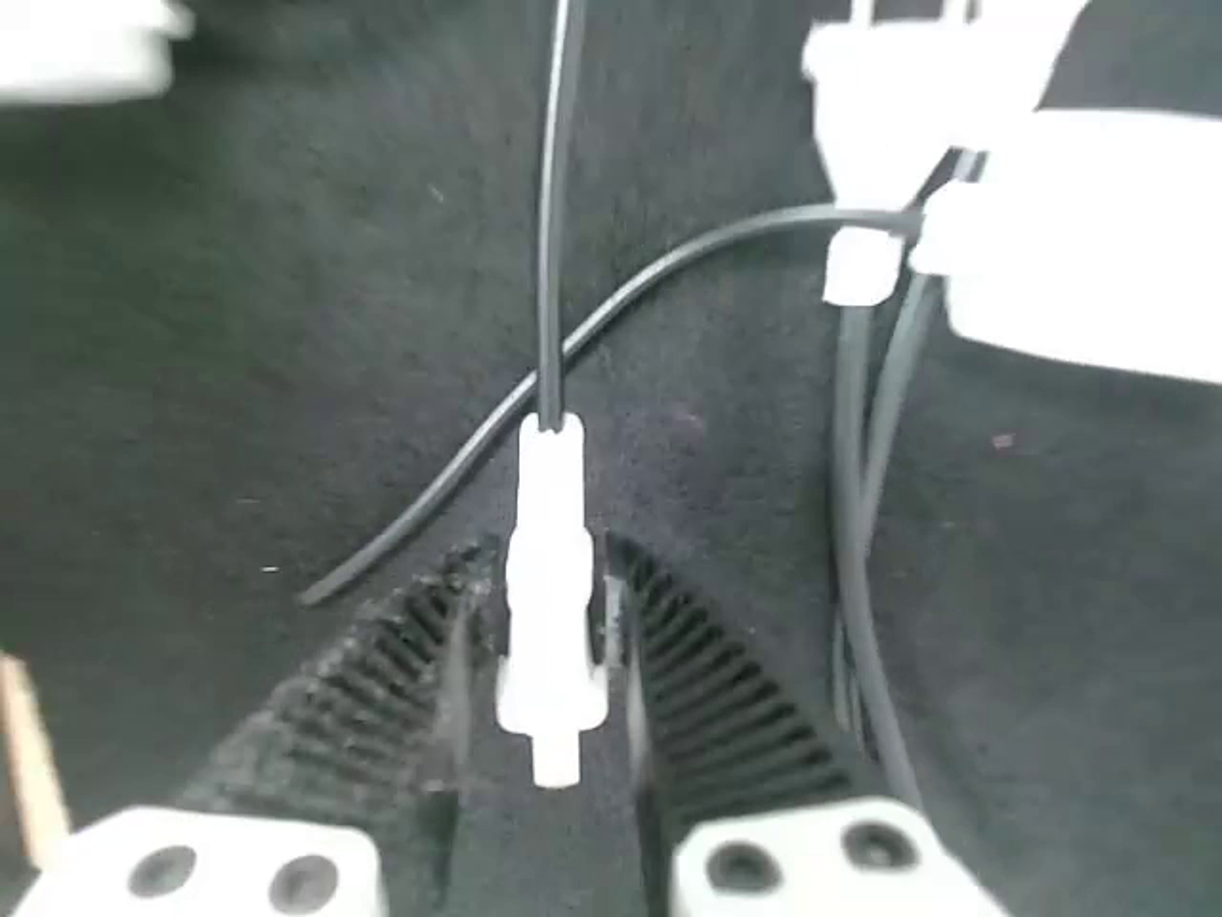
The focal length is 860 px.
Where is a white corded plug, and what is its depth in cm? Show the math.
Pixel: (548, 686)
Edges: (551, 432), (551, 786)
Size in the image = 786 - 432 = 354 px
Real size ~ 4.9 cm
Depth = focal length * real size / size in the image = 860 * 4.9 / 354 = 11.9 cm
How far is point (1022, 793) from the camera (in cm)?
17.7
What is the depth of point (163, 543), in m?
0.165
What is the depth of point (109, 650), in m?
0.174
